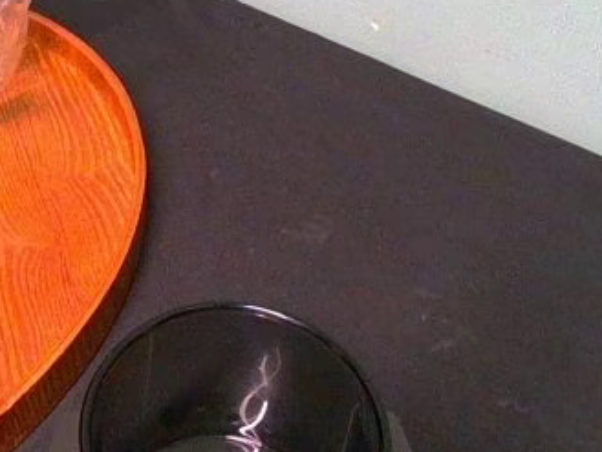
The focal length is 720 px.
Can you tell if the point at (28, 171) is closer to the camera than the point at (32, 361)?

no

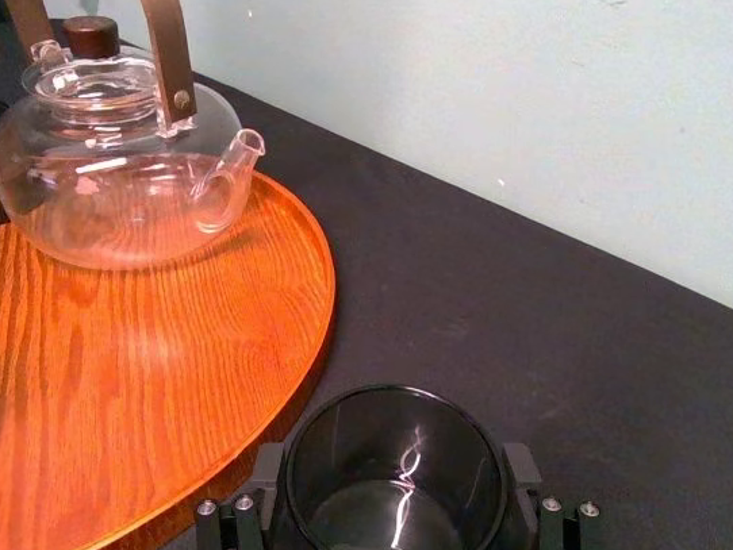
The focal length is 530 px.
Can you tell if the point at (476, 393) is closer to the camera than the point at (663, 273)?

yes

